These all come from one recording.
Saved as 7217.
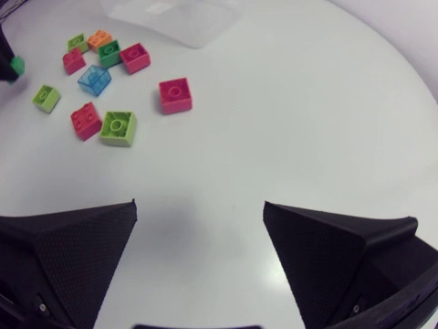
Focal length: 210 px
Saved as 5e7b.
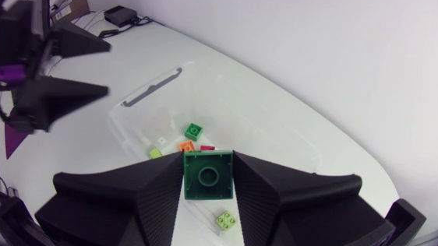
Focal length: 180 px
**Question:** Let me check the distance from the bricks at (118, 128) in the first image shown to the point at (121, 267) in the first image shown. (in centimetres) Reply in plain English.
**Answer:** The real-world distance between the bricks at (118, 128) in the first image shown and the point at (121, 267) in the first image shown is approximately 14.3cm.

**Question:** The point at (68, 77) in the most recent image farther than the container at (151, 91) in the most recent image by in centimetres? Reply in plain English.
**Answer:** Depth-wise, the point at (68, 77) in the most recent image exceeds the container at (151, 91) in the most recent image by 20.7cm.

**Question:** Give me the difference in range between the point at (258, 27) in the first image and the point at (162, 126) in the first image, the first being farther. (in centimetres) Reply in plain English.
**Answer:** Seen from the camera, the point at (258, 27) in the first image lies further off than the point at (162, 126) in the first image by about 7.4cm.

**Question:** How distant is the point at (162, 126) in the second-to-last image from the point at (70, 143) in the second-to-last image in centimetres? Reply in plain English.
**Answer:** A string stretched from the point at (70, 143) in the second-to-last image to the point at (162, 126) in the second-to-last image would measure 11.5cm.

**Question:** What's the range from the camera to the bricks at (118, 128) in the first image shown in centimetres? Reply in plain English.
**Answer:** The bricks at (118, 128) in the first image shown lies at roughly 19.9cm from the camera.

